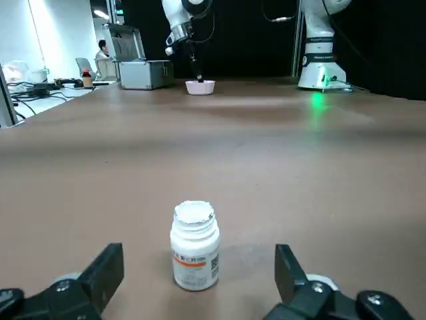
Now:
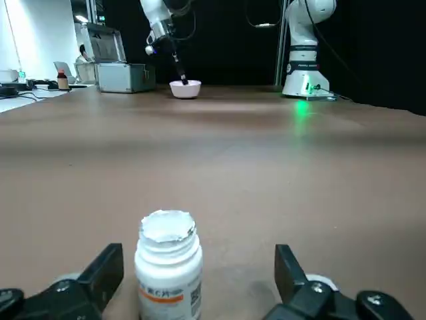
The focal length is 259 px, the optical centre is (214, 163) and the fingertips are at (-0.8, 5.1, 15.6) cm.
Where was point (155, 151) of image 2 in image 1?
[175, 148]
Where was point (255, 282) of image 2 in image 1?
[262, 258]
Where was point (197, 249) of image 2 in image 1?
[215, 229]
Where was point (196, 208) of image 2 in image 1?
[214, 200]
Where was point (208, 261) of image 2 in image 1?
[224, 241]
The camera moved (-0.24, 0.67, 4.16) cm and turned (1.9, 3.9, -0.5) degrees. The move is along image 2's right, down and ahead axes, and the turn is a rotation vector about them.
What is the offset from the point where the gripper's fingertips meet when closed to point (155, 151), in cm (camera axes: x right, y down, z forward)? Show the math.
Same point in image 1: (175, 148)
Lens distortion: small
Without the rotation = (175, 148) rotated by (-1.9, -3.9, 0.5) degrees = (157, 156)
Parallax in y = 156 - 151 = 5 px, too small to triangulate
Depth ≈ 39.4 cm
Right of the camera = (x - centre x) * depth / focal length = (155 - 214) * 39.4 / 259 = -9.0 cm
Down from the camera = (y - centre y) * depth / focal length = (151 - 163) * 39.4 / 259 = -1.8 cm
From the fingertips = (right, down, depth) - fingertips = (-9.0, -1.8, 39.4) - (-0.8, 5.1, 15.6) = (-8.2, -6.9, 23.8) cm
Would the fingertips close on that exact spot? no
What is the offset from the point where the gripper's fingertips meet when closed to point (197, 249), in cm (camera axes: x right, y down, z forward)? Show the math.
Same point in image 1: (215, 229)
Lens distortion: small
Without the rotation = (215, 229) rotated by (-1.9, -3.9, 0.5) degrees = (197, 238)
Parallax in y = 238 - 249 = -11 px
Pixels from centre = 238 - 163 = 75 px
Depth = (focal length * move down - pixels from centre * move ahead) / parallax = (259 * 0.67 - 75 * 4.16) / (-11) = (173.53 - 312) / (-11) = -138.47 / (-11) = 12.6 cm
Right of the camera = (x - centre x) * depth / focal length = (197 - 214) * 12.6 / 259 = -0.8 cm
Down from the camera = (y - centre y) * depth / focal length = (249 - 163) * 12.6 / 259 = 4.2 cm
From the fingertips = (right, down, depth) - fingertips = (-0.8, 4.2, 12.6) - (-0.8, 5.1, 15.6) = (0.0, -0.9, -3.0) cm
Would the fingertips close on that exact spot? maybe
